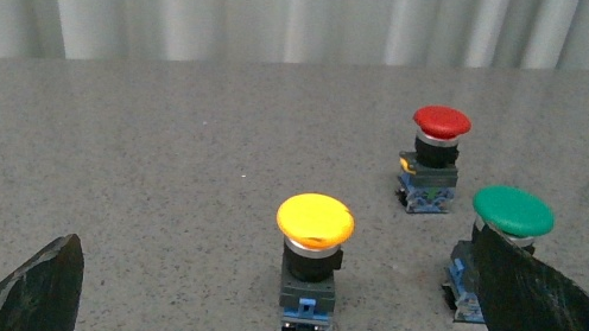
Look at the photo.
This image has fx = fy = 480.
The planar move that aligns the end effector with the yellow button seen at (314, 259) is 1.3 inches right and 4.0 inches down.
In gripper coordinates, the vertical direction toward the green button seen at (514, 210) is down.
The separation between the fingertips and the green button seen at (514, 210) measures 8.0 inches.
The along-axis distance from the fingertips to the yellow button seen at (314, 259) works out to 3.9 inches.
